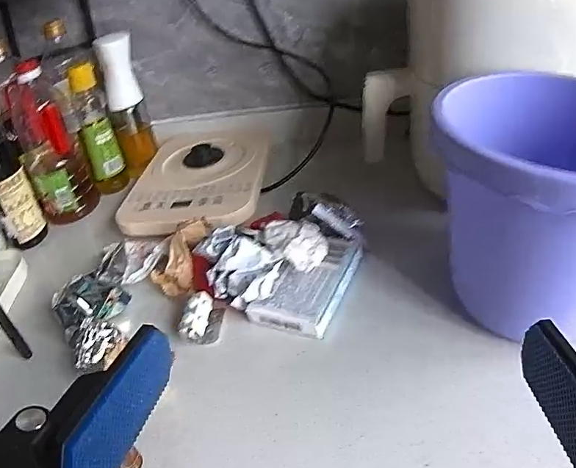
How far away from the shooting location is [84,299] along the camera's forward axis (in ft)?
1.228

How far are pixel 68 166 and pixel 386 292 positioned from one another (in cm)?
42.3

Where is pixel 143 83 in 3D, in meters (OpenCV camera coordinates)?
(-0.223, -0.222, 0.634)

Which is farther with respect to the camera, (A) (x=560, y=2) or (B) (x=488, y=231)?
(A) (x=560, y=2)

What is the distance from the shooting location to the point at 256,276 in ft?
1.174

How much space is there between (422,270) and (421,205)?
0.346 ft

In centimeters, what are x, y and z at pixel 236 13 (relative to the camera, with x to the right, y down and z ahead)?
(-7.6, -29.7, 56.3)

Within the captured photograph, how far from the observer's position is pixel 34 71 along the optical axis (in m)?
0.470

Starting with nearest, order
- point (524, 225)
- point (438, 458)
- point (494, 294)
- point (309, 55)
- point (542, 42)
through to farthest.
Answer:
point (524, 225), point (438, 458), point (494, 294), point (542, 42), point (309, 55)

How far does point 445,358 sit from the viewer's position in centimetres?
32.0

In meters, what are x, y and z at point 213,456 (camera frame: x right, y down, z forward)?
(-0.055, 0.155, 0.286)

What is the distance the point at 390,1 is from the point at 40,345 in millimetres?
583

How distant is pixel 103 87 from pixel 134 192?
165 millimetres

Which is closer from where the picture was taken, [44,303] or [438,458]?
[438,458]

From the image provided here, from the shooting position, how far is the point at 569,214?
0.213 metres

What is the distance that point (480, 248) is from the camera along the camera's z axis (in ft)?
0.942

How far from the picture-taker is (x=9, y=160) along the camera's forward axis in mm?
480

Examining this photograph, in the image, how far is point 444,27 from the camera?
0.359 meters

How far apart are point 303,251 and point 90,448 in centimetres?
30.1

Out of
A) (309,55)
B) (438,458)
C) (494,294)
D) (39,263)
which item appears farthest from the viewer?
(309,55)

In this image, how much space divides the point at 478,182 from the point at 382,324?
6.30 inches

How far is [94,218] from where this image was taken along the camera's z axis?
22.34 inches

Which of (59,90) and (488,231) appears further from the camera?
(59,90)
